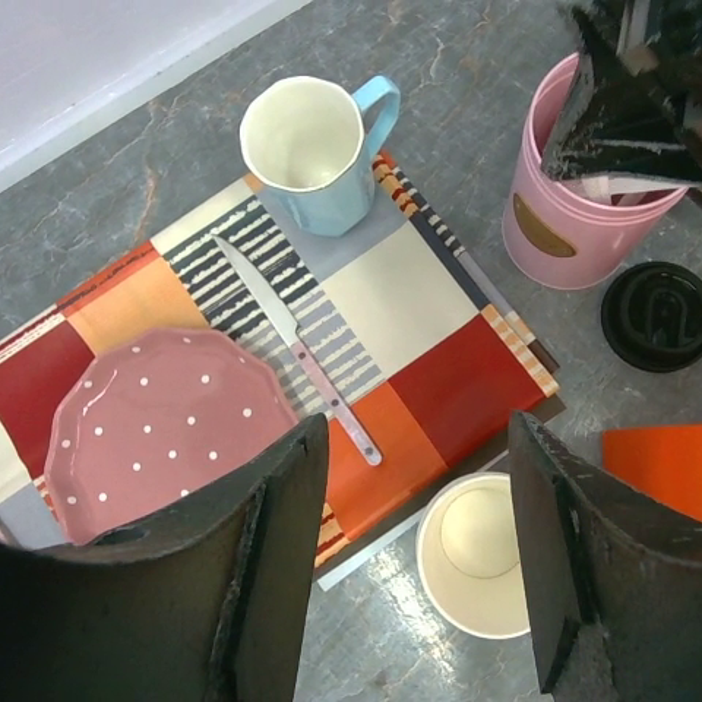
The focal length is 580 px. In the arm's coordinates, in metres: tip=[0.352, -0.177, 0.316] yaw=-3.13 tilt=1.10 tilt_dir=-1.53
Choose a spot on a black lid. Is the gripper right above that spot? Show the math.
Black lid: at (657, 310)
Spot straight below the gripper: (445, 460)
Offset right in the picture ≈ 0.164 m
Offset up in the picture ≈ 0.112 m
Picture right, in the arm's axes = (cos(yaw), sin(yaw)) = (cos(-3.13), sin(-3.13)) = (-1.000, -0.012)
Picture up, in the arm's axes = (-sin(yaw), cos(yaw)) = (0.012, -1.000)
Move = offset right × picture right + offset up × picture up = 0.164 × (-1.000, -0.012) + 0.112 × (0.012, -1.000) = (-0.163, -0.114) m
Goal = tip + move = (0.352, -0.177) + (-0.163, -0.114) = (0.189, -0.291) m
Distance to move = √((-0.163)² + (-0.114)²) = 0.199 m
Lined up (within 0.02 m)? 0.199 ≥ 0.02, so no
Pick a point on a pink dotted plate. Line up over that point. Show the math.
Pink dotted plate: at (176, 408)
Spot straight below the gripper: (445, 460)
Offset right in the picture ≈ -0.212 m
Offset up in the picture ≈ 0.041 m
Picture right, in the arm's axes = (cos(yaw), sin(yaw)) = (cos(-3.13), sin(-3.13)) = (-1.000, -0.012)
Picture up, in the arm's axes = (-sin(yaw), cos(yaw)) = (0.012, -1.000)
Move = offset right × picture right + offset up × picture up = -0.212 × (-1.000, -0.012) + 0.041 × (0.012, -1.000) = (0.212, -0.038) m
Goal = tip + move = (0.352, -0.177) + (0.212, -0.038) = (0.564, -0.215) m
Distance to move = √(0.212² + (-0.038)²) = 0.215 m
Lined up before the move (within 0.02 m)? 0.215 ≥ 0.02, so no
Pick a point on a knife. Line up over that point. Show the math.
Knife: at (280, 318)
Spot straight below the gripper: (445, 460)
Offset right in the picture ≈ -0.133 m
Offset up in the picture ≈ 0.115 m
Picture right, in the arm's axes = (cos(yaw), sin(yaw)) = (cos(-3.13), sin(-3.13)) = (-1.000, -0.012)
Picture up, in the arm's axes = (-sin(yaw), cos(yaw)) = (0.012, -1.000)
Move = offset right × picture right + offset up × picture up = -0.133 × (-1.000, -0.012) + 0.115 × (0.012, -1.000) = (0.134, -0.113) m
Goal = tip + move = (0.352, -0.177) + (0.134, -0.113) = (0.486, -0.290) m
Distance to move = √(0.134² + (-0.113)²) = 0.175 m
Lined up before the move (within 0.02 m)? 0.175 ≥ 0.02, so no
